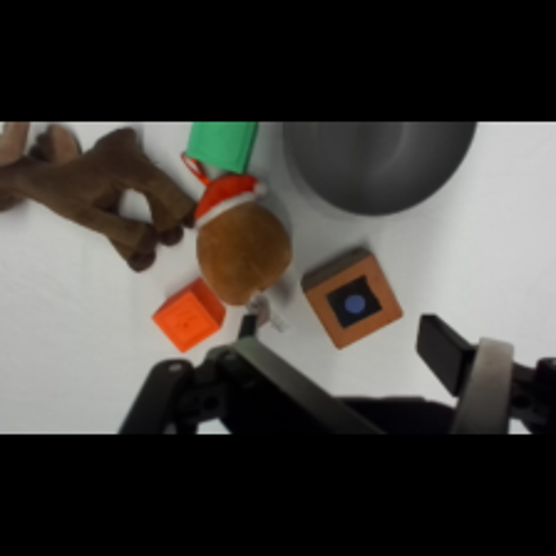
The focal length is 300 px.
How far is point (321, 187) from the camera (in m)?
0.310
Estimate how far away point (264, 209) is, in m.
0.309
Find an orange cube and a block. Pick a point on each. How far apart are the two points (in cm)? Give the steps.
Orange cube: pixel (189, 316), depth ≈ 33.8 cm
Block: pixel (351, 296), depth ≈ 34.6 cm
Difference across the image ≈ 18.5 cm
Depth difference = 34.6 - 33.8 = 0.8 cm
Straight-line distance = sqrt(difference across the image^2 + depth difference^2) = sqrt(18.5^2 + 0.8^2) = 18.5 cm
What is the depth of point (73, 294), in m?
0.377
